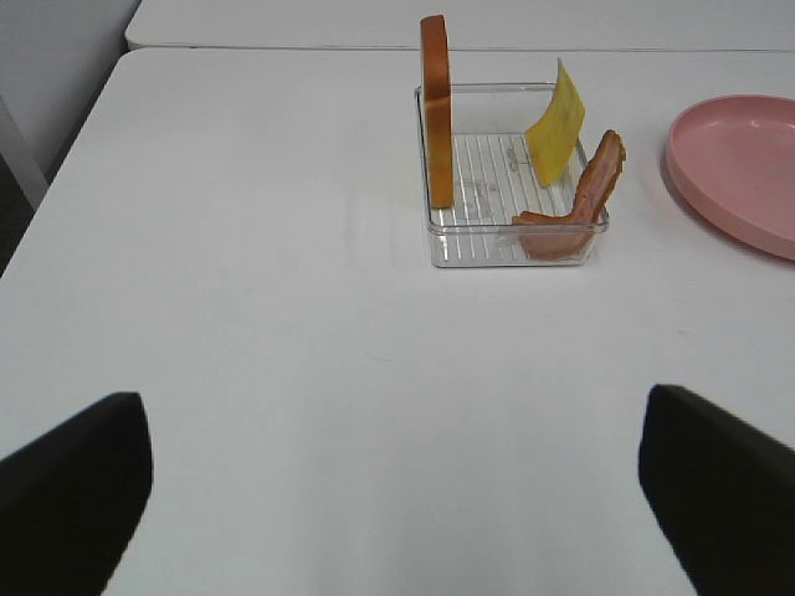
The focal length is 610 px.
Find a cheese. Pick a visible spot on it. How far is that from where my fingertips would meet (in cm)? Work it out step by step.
Where the fingertips would meet: pixel (394, 431), depth ≈ 12.1 cm
Cheese: pixel (559, 124), depth ≈ 53.3 cm
Forward = object depth − fingertip depth = 53.3 − 12.1 = 41.2 cm
Right of the fingertips ≈ 14.3 cm
Down from the fingertips ≈ -15.8 cm
Total distance = √(forward² + right² + down²) = √(41.2² + 14.3² + (-15.8)²) = 46.4 cm
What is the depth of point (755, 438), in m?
0.095
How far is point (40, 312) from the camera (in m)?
0.441
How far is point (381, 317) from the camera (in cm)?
44.5
